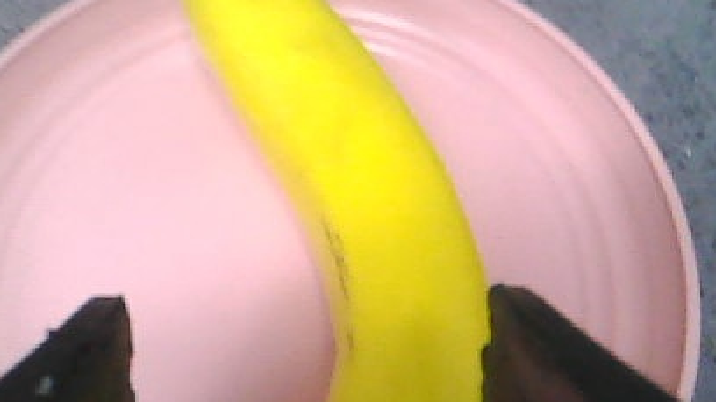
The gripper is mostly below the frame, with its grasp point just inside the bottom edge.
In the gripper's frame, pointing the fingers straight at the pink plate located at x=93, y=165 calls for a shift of 2.3 inches left and 0.9 inches down.
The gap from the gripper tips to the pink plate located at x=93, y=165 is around 6.0 inches.
